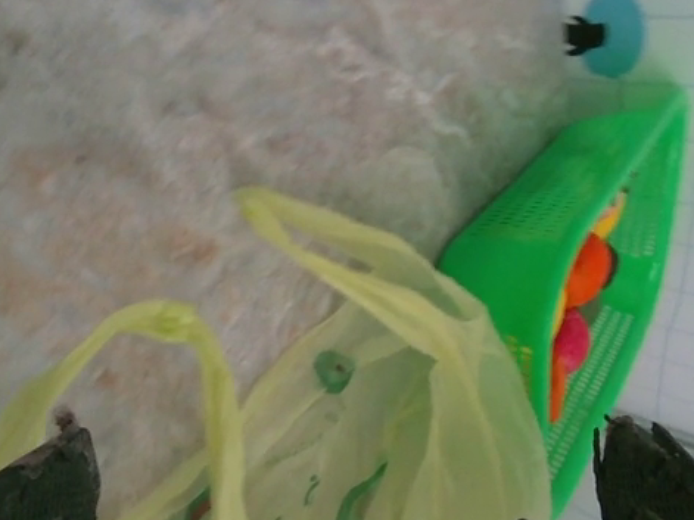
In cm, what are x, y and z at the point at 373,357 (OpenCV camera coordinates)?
(1.5, 5.6, 33.5)

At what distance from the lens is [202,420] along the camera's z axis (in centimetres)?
26.3

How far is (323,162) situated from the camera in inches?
11.54

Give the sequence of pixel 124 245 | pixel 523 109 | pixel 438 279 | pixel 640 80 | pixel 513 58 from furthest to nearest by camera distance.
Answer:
pixel 640 80, pixel 523 109, pixel 513 58, pixel 438 279, pixel 124 245

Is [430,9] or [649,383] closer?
[430,9]

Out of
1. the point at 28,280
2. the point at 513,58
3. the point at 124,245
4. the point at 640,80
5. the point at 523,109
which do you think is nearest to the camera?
the point at 28,280

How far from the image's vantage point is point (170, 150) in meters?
0.219

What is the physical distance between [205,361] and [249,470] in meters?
0.156

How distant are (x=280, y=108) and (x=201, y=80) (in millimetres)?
46

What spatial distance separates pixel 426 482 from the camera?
309 millimetres

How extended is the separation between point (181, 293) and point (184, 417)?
0.057m

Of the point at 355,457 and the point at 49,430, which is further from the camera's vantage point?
the point at 355,457

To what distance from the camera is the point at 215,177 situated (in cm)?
24.0

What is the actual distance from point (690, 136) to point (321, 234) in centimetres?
46.4

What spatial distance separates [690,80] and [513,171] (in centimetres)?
20.4

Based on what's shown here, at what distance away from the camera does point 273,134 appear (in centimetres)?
26.1

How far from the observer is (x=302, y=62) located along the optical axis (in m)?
0.265

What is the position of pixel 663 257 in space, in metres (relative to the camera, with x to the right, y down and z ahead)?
(0.349, -0.003, 0.637)

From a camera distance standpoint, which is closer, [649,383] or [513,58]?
[513,58]

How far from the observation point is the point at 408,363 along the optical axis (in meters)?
0.339

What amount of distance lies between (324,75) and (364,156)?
0.184 feet

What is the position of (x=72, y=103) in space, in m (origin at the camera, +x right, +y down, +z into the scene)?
(-0.089, -0.051, 0.186)

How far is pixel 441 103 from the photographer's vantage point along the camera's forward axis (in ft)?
1.229
